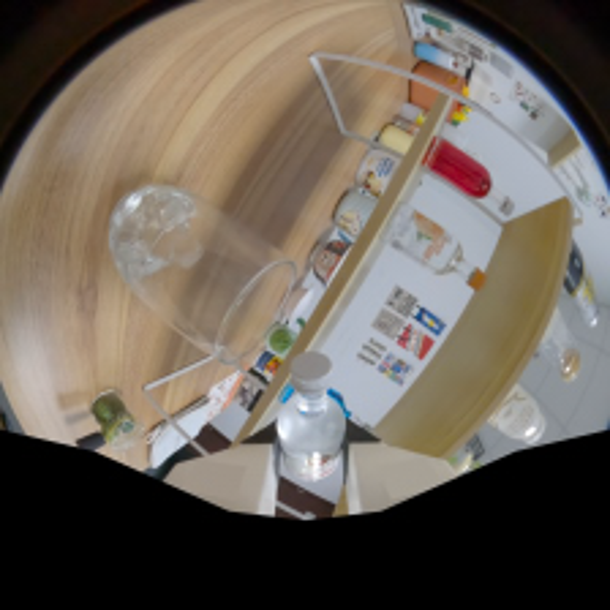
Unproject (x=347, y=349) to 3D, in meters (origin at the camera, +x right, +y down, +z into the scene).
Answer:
(0.369, 0.381, 2.050)

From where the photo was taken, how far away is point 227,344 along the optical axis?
12.6 centimetres

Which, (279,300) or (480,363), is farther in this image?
(480,363)

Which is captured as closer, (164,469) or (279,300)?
(279,300)

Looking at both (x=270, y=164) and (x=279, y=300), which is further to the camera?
(x=270, y=164)

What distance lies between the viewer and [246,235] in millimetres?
103

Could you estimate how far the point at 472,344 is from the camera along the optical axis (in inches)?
9.01

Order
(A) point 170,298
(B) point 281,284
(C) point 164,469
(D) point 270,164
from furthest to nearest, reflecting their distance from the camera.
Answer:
(C) point 164,469 > (D) point 270,164 > (B) point 281,284 > (A) point 170,298

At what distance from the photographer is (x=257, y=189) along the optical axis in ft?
0.854

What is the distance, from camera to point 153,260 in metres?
0.094

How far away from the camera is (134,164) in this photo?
11.0 cm

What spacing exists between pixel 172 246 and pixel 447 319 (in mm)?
2104

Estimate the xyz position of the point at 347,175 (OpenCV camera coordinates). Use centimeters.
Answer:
(9.5, -29.8, 47.7)

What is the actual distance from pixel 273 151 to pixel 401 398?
40.0 cm

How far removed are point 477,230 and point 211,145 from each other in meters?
2.186

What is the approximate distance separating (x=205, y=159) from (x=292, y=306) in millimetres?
457

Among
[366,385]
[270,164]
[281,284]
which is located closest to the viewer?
[281,284]

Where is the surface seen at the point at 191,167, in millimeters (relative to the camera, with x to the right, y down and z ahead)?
(-97, -119, 160)

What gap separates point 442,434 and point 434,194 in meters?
2.080

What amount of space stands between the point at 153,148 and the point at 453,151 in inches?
9.49

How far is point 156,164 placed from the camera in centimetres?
12.7

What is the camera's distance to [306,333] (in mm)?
176

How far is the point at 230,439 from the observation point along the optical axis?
8.587ft
